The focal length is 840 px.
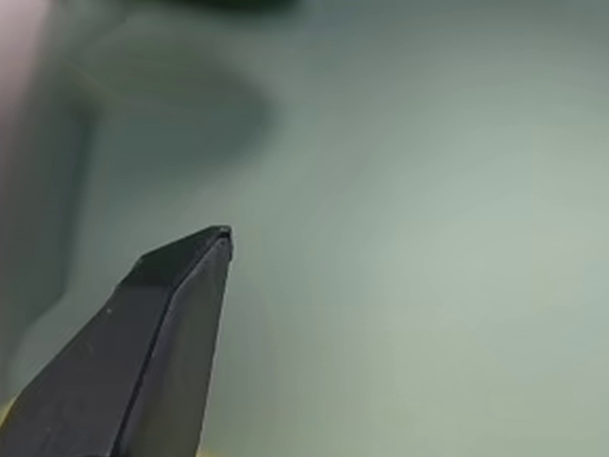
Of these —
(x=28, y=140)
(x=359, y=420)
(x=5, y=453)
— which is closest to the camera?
(x=5, y=453)

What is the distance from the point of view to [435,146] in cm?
25.1

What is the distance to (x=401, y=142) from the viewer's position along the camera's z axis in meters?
0.25

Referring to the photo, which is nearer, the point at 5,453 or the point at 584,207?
the point at 5,453

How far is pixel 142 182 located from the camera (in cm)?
24.4

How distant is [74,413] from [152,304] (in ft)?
0.06

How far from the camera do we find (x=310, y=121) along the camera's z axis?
257 mm

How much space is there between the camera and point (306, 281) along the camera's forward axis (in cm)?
22.5

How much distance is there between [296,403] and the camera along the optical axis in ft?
0.67

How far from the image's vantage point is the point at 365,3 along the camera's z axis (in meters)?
0.29

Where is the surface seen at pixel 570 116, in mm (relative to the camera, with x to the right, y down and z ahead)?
(84, -35, 257)

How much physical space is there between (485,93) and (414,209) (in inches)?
2.09

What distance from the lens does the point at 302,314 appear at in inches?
8.62

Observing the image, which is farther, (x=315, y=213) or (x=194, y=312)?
(x=315, y=213)

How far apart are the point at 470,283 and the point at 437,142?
0.165ft

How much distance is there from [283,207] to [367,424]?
68 mm

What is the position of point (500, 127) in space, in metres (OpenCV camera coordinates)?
(0.061, -0.032, 0.255)

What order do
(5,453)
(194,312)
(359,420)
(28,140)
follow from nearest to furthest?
(5,453) → (194,312) → (359,420) → (28,140)

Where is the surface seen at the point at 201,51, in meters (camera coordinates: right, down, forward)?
(-0.033, -0.057, 0.274)

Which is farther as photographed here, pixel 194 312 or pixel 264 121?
pixel 264 121

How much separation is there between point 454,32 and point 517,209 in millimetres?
75

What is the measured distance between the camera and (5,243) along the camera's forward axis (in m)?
0.23

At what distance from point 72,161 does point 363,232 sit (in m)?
0.09
